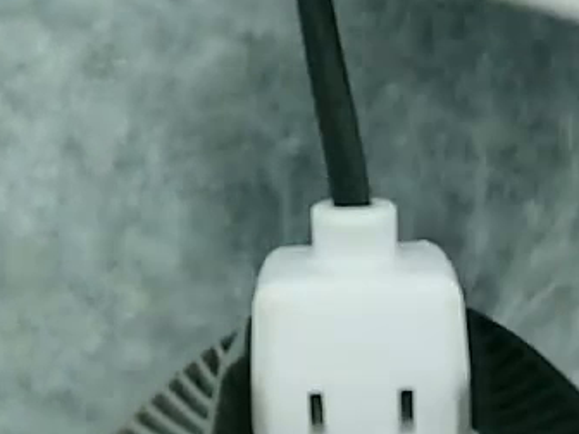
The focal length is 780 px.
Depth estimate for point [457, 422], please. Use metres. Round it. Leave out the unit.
0.10
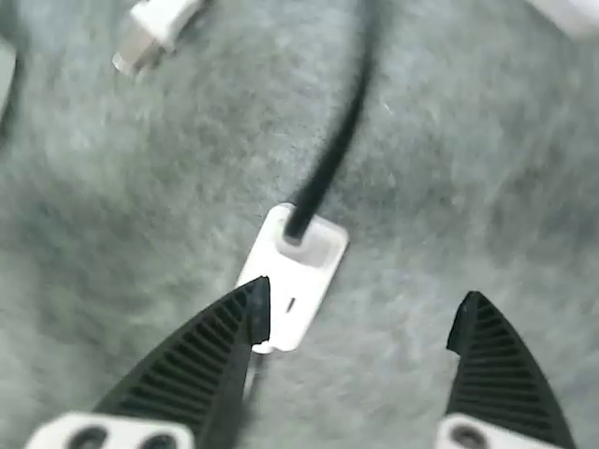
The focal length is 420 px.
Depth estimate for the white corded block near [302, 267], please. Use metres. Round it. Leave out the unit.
0.17
